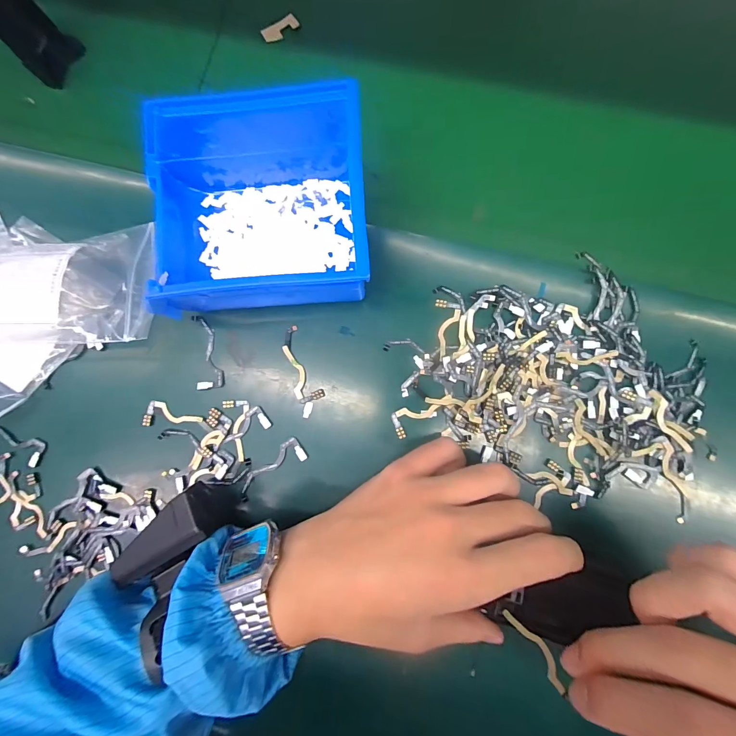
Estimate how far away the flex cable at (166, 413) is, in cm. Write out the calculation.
Edge pixels: (144, 413), (220, 413)
Real size: about 5.3 cm
Size in pixels = 220 - 144 = 76 px
Focal length: about 360 px
Depth = focal length * real size / size in pixels = 360 * 5.3 / 76 = 25.1 cm
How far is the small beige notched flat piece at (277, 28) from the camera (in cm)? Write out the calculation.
Edge pixels: (263, 39), (298, 19)
Real size: about 3.3 cm
Size in pixels = sqrt((298 - 263)^2 + (39 - 19)^2) = 40 px
Depth = focal length * real size / size in pixels = 360 * 3.3 / 40 = 29.7 cm
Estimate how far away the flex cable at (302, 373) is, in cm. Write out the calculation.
Edge pixels: (292, 325), (307, 418)
Real size: about 6.5 cm
Size in pixels = sqrt((307 - 292)^2 + (418 - 325)^2) = 94 px
Depth = focal length * real size / size in pixels = 360 * 6.5 / 94 = 24.9 cm
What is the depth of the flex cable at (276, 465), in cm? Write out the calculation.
Edge pixels: (242, 489), (305, 450)
Real size: about 5.0 cm
Size in pixels = sqrt((305 - 242)^2 + (489 - 450)^2) = 74 px
Depth = focal length * real size / size in pixels = 360 * 5.0 / 74 = 24.3 cm
